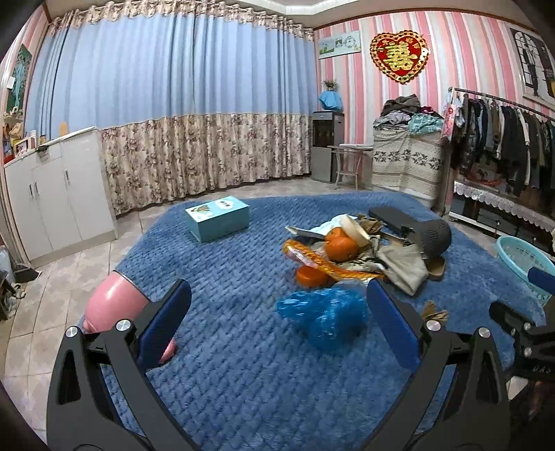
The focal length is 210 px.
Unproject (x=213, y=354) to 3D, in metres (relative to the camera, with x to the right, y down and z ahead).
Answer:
(-0.064, 0.133, 0.175)

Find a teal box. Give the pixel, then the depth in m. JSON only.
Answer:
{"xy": [219, 219], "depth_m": 0.374}

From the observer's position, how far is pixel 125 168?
1738 millimetres

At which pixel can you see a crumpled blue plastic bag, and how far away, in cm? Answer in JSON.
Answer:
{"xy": [330, 317], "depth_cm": 17.3}

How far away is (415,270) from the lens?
0.242 meters

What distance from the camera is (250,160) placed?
2688 millimetres

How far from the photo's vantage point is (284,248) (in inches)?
10.67

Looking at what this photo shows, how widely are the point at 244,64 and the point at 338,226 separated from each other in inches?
105.09

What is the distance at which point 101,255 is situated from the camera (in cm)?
115.0

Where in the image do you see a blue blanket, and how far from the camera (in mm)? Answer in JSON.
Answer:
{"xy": [243, 347], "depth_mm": 187}

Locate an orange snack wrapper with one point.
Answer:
[312, 258]

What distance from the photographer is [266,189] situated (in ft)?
8.579

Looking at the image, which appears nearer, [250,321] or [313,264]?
[250,321]

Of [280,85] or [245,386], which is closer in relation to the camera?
[245,386]

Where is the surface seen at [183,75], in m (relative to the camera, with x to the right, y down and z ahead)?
(-1.015, -1.568, 1.768)

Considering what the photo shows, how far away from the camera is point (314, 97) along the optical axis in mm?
2882

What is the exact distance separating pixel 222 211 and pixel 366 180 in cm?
256.7

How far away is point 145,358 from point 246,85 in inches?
110.91

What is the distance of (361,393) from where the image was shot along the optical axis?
0.426ft

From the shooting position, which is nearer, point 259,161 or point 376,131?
point 376,131

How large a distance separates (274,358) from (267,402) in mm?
49
